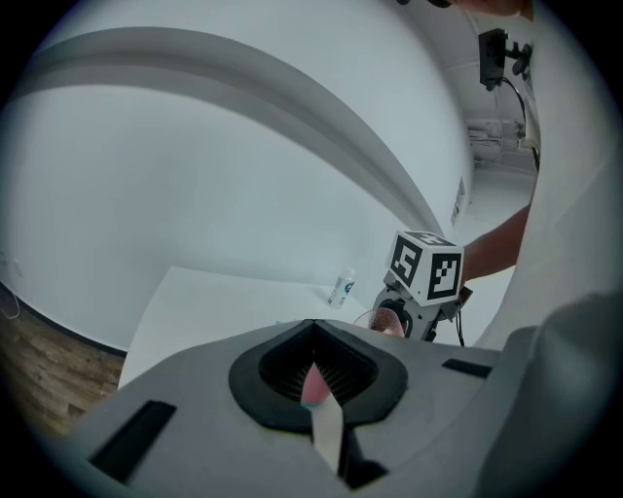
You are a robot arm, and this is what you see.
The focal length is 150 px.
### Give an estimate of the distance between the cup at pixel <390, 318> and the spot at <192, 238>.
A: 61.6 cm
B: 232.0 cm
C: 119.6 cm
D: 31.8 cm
A

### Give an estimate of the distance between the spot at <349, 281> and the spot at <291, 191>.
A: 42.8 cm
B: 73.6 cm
A

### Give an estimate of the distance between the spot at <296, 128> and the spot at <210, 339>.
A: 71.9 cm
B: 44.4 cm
A

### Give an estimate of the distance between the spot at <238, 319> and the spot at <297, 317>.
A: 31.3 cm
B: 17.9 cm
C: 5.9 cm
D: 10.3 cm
B

